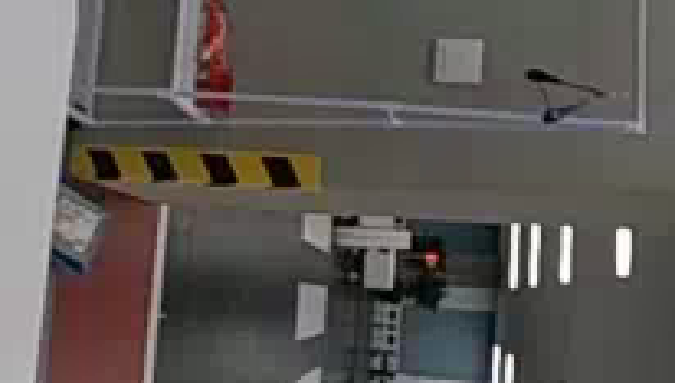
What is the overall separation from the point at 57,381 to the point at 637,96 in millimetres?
1839

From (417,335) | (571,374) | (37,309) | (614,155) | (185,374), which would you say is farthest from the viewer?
(417,335)

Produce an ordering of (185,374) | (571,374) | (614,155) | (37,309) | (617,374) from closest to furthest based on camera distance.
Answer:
(37,309) < (614,155) < (185,374) < (617,374) < (571,374)

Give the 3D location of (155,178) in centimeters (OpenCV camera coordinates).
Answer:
(-56.3, -4.1, 213.7)

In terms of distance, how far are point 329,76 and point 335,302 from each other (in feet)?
24.882

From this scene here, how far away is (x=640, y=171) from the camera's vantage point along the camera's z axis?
1.944 meters

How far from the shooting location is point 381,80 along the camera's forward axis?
2.063 meters

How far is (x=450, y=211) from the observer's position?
96.75 inches

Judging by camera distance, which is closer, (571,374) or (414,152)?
(414,152)

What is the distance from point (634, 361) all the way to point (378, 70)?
15.109 feet

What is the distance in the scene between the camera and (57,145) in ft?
1.803

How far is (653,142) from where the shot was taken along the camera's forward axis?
1949 mm

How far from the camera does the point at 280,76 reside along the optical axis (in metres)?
2.100

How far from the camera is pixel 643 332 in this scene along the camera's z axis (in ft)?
18.431

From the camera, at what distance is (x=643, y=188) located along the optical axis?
1.935m

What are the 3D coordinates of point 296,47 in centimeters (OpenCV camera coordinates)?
(-12.8, -42.4, 210.7)

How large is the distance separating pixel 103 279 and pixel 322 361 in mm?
6066

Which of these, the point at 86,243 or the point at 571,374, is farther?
the point at 571,374

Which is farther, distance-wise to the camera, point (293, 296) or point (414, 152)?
point (293, 296)

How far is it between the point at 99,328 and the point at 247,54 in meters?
1.140

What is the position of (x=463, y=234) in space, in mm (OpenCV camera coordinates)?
(2370, 837, 14347)

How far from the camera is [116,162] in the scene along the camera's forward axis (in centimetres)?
213.4

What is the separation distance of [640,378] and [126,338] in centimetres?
425.4
